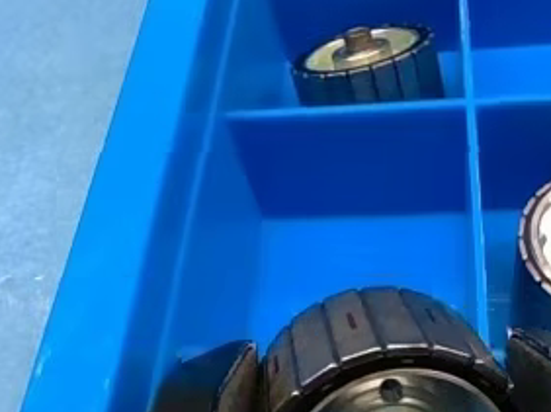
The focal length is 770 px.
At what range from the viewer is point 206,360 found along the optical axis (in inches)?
3.89

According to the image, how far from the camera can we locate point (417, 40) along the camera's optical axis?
0.615 ft

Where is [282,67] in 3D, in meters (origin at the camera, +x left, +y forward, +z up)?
(-0.002, 0.217, 0.038)

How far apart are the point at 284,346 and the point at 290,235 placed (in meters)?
0.084

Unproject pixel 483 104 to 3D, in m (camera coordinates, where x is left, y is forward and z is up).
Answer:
(-0.044, 0.162, 0.021)

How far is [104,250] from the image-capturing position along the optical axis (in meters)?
0.121

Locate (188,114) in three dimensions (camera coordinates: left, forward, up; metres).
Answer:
(0.016, 0.144, 0.017)

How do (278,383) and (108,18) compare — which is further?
(108,18)

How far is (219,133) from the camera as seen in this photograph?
16.0cm

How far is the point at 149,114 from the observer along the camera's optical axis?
0.140m

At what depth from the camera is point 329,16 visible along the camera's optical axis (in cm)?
21.0

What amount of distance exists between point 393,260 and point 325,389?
9.0cm

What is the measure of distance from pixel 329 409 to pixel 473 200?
0.071 m

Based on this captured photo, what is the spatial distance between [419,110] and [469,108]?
1.1 centimetres

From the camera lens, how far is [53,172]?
0.229 m

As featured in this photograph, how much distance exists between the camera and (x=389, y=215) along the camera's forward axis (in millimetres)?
186

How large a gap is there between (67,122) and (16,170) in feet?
0.072

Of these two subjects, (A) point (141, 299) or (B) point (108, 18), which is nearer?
(A) point (141, 299)

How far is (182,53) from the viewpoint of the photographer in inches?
5.91

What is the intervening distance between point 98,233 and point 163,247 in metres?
0.010
